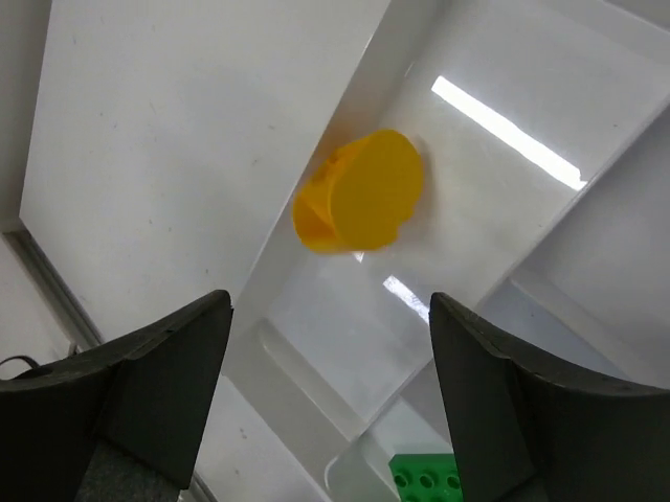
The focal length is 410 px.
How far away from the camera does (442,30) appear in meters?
0.19

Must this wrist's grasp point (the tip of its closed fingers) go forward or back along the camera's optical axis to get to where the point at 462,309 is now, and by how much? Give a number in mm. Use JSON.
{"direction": "back", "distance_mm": 27}

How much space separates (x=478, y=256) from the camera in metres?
0.20

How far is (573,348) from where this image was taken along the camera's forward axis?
18.1 centimetres

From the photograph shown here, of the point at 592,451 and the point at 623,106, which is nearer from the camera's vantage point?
the point at 592,451

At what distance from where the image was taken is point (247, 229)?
284mm

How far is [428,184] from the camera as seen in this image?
0.21m

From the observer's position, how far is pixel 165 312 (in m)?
0.35

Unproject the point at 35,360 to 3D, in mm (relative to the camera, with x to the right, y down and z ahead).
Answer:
(-389, 141, 511)

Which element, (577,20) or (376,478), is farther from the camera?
(376,478)

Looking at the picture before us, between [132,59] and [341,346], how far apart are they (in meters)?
0.28

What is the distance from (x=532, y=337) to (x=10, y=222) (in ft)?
1.96

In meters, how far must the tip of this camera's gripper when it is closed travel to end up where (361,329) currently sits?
0.10

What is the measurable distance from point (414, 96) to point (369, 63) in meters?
0.04

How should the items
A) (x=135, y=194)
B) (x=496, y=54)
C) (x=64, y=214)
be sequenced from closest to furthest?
(x=496, y=54)
(x=135, y=194)
(x=64, y=214)

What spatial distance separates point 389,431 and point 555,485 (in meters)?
0.19

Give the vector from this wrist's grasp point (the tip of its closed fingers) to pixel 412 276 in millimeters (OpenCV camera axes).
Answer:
(43, -4, 71)

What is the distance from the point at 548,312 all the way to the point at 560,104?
3.56 inches

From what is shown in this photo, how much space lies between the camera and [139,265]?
0.36 metres

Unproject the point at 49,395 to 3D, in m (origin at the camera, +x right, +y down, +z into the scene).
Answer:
(-0.044, 0.022, 0.061)

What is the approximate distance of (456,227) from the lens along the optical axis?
203mm

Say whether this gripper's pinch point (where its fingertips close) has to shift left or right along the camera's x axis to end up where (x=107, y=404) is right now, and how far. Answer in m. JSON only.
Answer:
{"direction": "left", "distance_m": 0.038}

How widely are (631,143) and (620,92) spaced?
2.1 centimetres

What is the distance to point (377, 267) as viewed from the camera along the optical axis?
23.1 cm

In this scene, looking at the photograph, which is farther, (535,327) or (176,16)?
(176,16)

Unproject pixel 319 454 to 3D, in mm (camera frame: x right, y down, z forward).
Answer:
(-15, 125, 247)

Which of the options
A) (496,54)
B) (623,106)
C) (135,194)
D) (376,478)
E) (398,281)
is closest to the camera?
(623,106)
